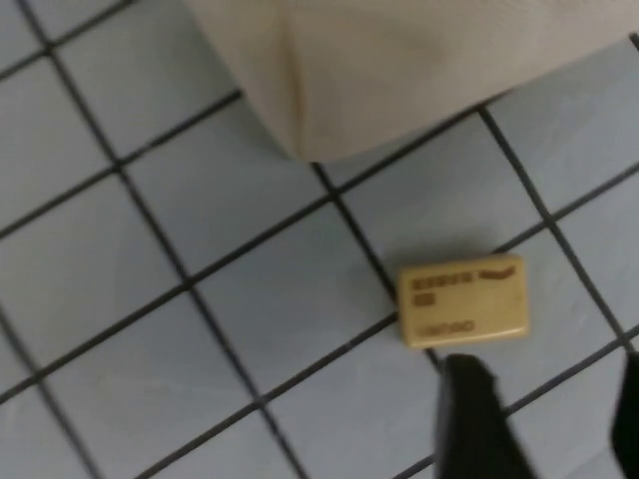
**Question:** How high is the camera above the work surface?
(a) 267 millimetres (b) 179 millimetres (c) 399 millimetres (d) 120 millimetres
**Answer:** (b) 179 millimetres

